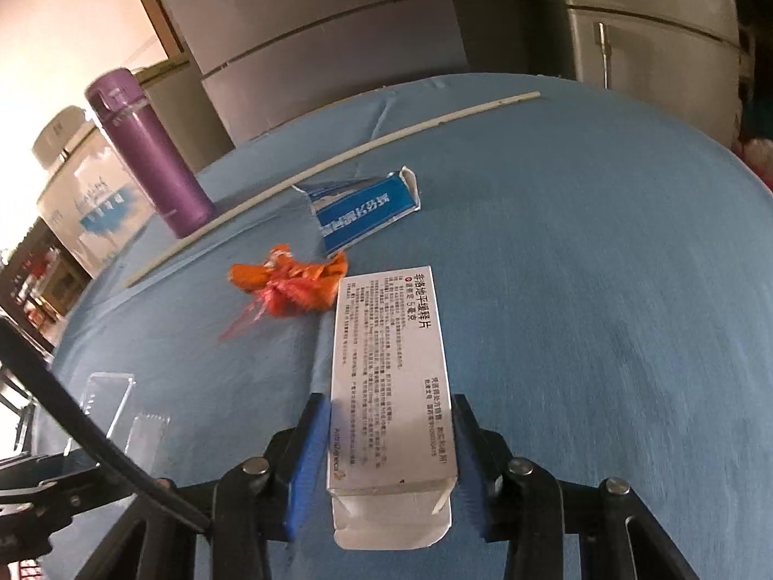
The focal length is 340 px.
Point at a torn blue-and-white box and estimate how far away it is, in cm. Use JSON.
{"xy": [364, 211], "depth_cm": 23.2}
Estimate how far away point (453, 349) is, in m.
0.159
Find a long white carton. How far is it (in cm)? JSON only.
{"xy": [389, 376], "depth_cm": 12.7}
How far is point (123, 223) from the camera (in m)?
0.995
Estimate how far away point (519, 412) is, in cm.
13.1
